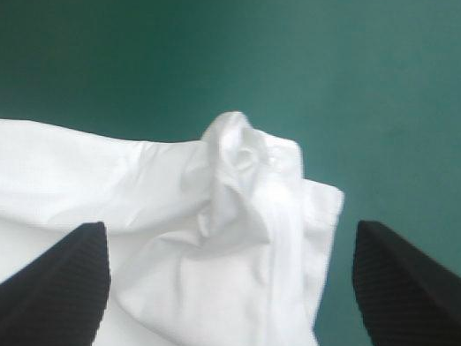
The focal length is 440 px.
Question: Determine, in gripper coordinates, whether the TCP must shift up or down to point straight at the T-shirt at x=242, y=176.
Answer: The gripper should go down.

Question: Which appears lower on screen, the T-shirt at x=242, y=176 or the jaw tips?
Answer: The jaw tips are lower in the frame.

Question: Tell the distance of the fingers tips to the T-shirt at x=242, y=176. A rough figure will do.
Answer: Something like 6 inches.

